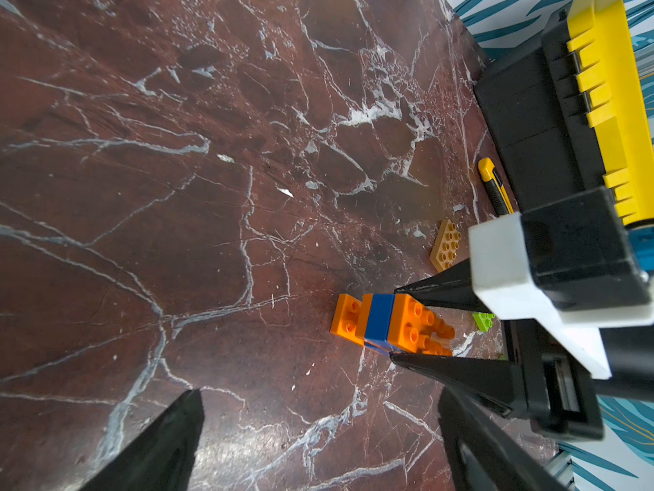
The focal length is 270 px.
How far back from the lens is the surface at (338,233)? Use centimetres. 24.6 cm.
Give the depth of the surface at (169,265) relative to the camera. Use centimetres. 15.8 cm.
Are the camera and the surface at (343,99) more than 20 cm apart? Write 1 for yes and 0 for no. 1
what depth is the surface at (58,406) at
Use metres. 0.122 m.
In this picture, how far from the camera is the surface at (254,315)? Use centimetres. 18.7 cm.
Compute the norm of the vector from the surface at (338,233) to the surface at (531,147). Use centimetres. 44.4 cm.
